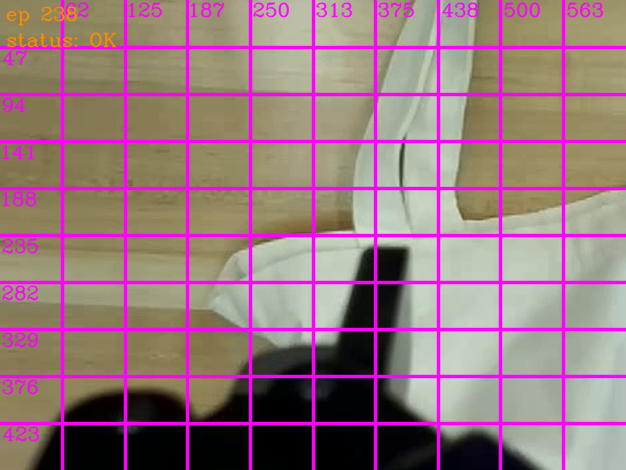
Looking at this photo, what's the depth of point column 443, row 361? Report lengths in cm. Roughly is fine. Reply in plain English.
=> The estimated depth of point column 443, row 361 from the camera is 43cm.
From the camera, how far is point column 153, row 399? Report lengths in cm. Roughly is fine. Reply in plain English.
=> In camera coordinates, point column 153, row 399 has a depth of 12cm.
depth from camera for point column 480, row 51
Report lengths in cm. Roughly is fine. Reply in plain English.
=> Relative to the camera, point column 480, row 51 sits at a depth of 43cm.
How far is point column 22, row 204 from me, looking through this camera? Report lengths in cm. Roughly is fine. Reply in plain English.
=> The distance between the camera and point column 22, row 204 comes out to 48cm.
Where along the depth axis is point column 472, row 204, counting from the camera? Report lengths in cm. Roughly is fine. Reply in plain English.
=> Point column 472, row 204 has a depth from the camera of 46cm.
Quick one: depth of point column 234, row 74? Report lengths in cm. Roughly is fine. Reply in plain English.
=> The distance from the camera to point column 234, row 74 is 45cm.
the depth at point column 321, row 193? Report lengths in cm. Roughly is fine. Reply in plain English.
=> From the lens, point column 321, row 193 is about 46cm away.
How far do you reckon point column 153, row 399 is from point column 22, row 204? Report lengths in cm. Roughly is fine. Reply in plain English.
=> A string stretched from point column 153, row 399 to point column 22, row 204 would measure 38cm.
